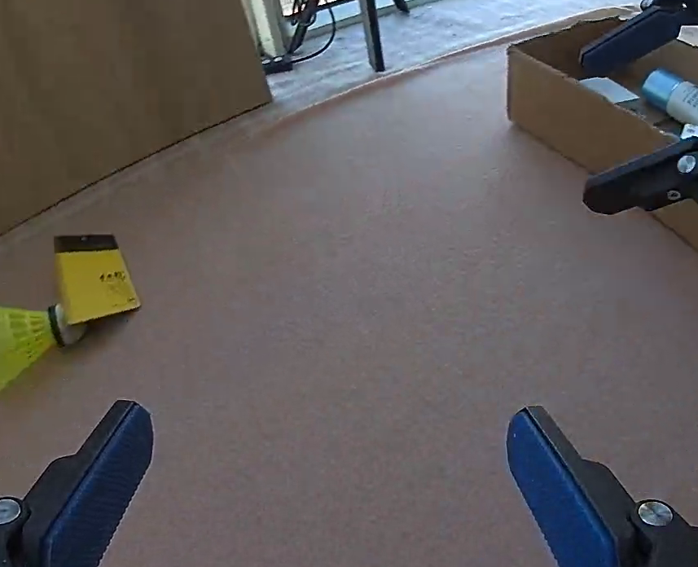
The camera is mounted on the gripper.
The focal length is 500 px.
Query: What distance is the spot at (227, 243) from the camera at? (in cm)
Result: The depth is 32.6 cm.
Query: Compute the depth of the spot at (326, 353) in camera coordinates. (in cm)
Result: Approximately 25.6 cm.
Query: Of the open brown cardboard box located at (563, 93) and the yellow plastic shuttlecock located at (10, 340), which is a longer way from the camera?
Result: The farther one is the open brown cardboard box.
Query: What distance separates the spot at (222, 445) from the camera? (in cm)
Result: The camera is 22.7 cm from the spot at (222, 445).
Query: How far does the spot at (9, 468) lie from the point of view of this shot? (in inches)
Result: Roughly 8.9 in from the viewpoint.
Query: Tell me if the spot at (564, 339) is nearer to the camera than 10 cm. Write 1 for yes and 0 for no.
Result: 0
